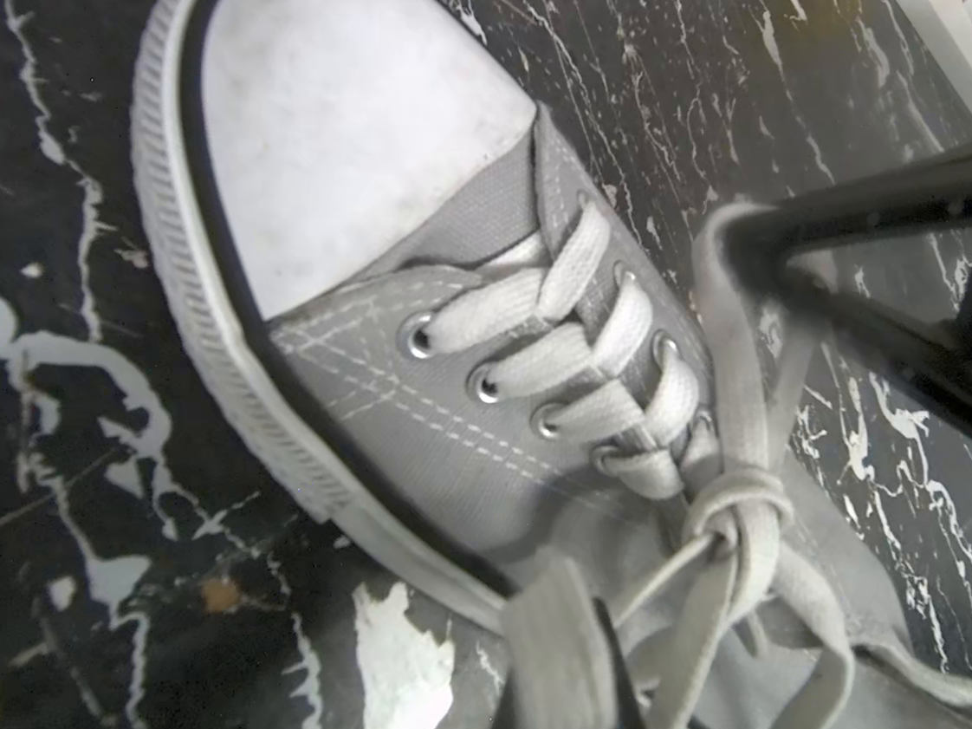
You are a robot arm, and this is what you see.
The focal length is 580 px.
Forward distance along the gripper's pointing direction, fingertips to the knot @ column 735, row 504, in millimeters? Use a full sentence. Projected onto the approach axis, the distance from the fingertips to the knot @ column 735, row 504 comes to 30 millimetres.
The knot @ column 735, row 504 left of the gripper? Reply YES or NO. NO
